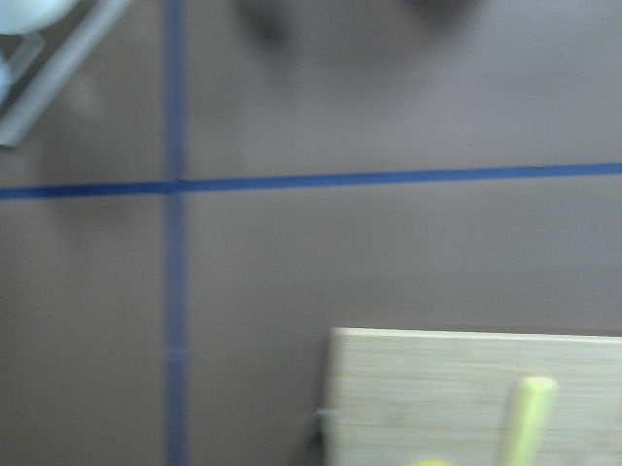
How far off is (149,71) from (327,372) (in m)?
0.280

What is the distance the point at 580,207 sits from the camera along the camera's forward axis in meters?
0.385

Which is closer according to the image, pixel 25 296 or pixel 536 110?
pixel 25 296

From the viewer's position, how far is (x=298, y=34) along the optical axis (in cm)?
36.7

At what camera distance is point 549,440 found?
37.2cm

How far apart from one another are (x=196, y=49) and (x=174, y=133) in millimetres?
69

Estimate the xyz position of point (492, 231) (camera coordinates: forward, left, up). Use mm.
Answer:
(380, -152, 3)

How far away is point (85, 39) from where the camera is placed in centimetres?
35.5

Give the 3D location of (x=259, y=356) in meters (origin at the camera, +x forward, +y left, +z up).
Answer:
(0.363, 0.041, -0.097)

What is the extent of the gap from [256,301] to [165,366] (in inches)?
3.48

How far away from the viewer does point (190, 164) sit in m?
0.362

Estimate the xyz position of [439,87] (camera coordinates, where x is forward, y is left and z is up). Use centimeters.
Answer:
(37.5, -10.6, 12.3)

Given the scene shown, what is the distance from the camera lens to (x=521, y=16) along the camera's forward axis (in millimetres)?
378

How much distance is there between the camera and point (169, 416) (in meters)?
0.362

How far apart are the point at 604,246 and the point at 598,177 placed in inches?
2.34

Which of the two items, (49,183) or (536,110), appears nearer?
(49,183)

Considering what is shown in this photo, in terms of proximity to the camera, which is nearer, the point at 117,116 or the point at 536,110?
the point at 117,116

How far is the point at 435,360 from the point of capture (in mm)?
363

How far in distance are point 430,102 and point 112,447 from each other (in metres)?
0.380

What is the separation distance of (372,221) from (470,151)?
10.1cm

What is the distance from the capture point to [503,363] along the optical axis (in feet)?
1.205
